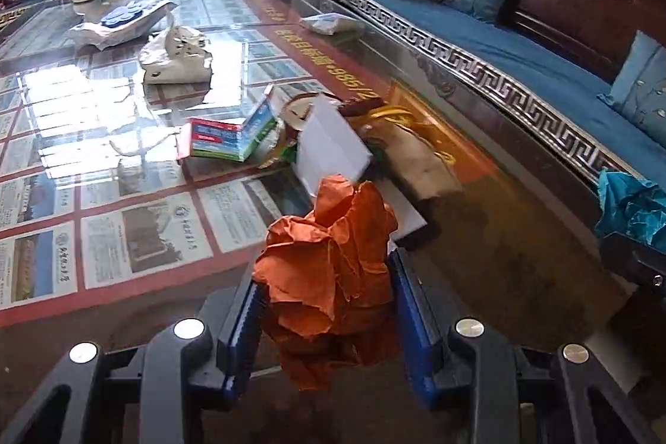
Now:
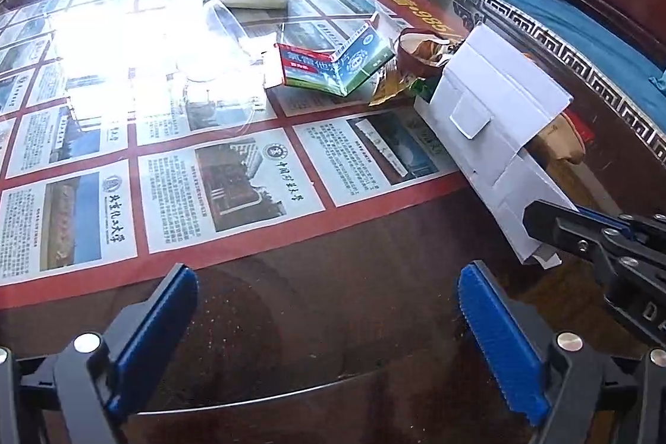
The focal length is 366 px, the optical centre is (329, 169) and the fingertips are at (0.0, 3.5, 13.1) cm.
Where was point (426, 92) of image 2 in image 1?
[294, 157]
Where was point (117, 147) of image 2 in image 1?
[66, 211]
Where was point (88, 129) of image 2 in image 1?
[45, 196]
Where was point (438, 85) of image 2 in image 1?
[298, 152]
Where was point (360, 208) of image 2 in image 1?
[240, 254]
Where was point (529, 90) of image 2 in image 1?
[347, 152]
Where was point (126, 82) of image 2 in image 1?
[75, 157]
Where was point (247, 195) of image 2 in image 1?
[156, 246]
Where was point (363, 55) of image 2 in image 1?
[258, 124]
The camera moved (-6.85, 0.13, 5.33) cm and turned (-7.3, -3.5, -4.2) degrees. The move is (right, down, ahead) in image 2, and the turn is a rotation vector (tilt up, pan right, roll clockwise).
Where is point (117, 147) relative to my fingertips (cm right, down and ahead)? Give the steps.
Match in image 1: (66, 211)
Lens distortion: too large to triangulate
Depth ≈ 21.2 cm
Right of the camera ≈ -14.0 cm
Down from the camera ≈ -1.4 cm
Offset = (right, down, depth) − fingertips = (-14.0, -1.4, 21.2) − (0.0, 3.5, 13.1) = (-14.0, -4.9, 8.1) cm
Would closing now pinch that exact spot? no
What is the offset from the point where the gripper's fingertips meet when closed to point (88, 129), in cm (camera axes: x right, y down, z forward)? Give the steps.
Match in image 1: (45, 196)
Lens distortion: too large to triangulate
Depth ≈ 22.0 cm
Right of the camera ≈ -17.3 cm
Down from the camera ≈ -2.9 cm
Offset = (right, down, depth) − fingertips = (-17.3, -2.9, 22.0) − (0.0, 3.5, 13.1) = (-17.3, -6.4, 8.9) cm
Would closing now pinch that exact spot? no
